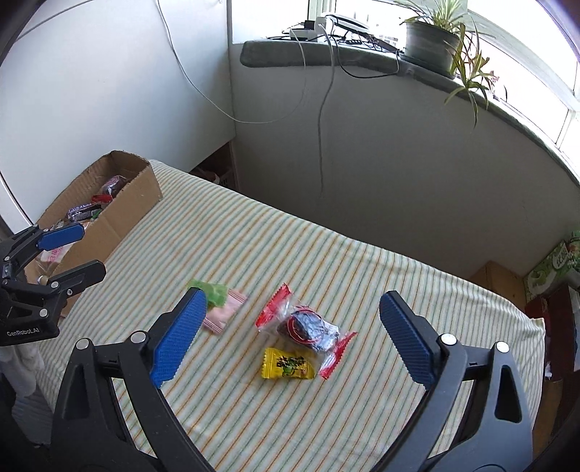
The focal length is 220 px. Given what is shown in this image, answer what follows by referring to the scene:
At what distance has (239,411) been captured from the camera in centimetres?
14.2

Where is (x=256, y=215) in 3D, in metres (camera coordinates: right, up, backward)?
(-0.044, 0.017, -0.283)

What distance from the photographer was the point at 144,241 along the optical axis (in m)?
0.251

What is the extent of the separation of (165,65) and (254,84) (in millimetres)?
253

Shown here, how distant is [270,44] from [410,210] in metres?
0.569

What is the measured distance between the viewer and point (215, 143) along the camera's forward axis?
608 mm

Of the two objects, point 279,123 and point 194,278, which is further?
point 279,123

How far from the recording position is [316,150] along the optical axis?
0.570 meters

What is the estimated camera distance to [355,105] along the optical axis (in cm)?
43.8

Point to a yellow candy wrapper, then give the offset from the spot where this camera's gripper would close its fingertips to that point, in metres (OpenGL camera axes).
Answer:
(288,369), offset (-0.003, -0.080, -0.031)

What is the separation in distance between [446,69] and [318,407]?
0.623 m

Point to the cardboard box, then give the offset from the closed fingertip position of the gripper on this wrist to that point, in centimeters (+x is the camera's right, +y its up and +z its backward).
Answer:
(120, 214), offset (-22.6, 5.6, -10.2)

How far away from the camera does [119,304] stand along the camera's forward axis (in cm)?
19.2

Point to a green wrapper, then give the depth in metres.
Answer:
[214, 292], 0.208 metres

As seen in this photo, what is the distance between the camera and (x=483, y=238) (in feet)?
1.573

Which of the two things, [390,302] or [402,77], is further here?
[402,77]

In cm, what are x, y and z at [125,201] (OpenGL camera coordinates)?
(-21.7, 3.6, -23.2)

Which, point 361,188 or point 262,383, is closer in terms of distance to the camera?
point 262,383

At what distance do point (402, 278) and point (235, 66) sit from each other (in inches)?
25.06

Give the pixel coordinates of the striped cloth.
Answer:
(326, 254)

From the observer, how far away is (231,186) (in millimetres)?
823
